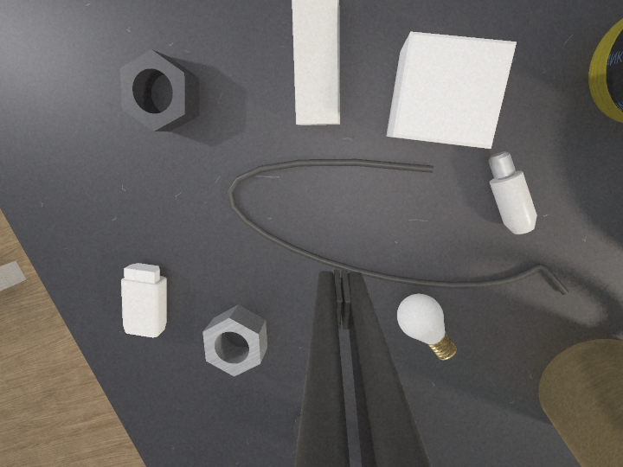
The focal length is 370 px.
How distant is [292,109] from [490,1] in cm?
12.1

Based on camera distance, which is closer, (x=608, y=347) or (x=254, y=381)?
(x=608, y=347)

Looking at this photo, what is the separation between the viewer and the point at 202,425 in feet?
0.975

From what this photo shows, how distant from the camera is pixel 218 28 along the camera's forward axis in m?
0.221

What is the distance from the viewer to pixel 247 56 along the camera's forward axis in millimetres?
223

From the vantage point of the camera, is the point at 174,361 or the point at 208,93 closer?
the point at 208,93

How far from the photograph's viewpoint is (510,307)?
9.55 inches

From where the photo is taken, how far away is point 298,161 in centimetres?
23.1

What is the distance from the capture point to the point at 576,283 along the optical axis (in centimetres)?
23.4

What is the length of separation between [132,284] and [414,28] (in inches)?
9.33

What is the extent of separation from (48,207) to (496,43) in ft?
0.958

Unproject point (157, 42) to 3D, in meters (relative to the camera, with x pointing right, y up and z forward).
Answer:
(-0.094, 0.116, 0.227)

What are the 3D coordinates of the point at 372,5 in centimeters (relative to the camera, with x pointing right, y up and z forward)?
(3.4, 12.7, 20.8)

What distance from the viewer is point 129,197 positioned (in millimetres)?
255

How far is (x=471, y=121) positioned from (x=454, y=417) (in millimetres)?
209

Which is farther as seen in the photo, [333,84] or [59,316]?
[59,316]

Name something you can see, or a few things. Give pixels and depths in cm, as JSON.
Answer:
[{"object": "nut", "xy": [230, 352], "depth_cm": 26.6}, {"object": "block", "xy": [317, 61], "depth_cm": 19.6}, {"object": "bulb", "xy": [426, 323], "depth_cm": 22.2}, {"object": "plug", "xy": [511, 195], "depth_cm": 20.8}, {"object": "cube", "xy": [449, 89], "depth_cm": 17.2}]

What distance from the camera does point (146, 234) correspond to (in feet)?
0.854
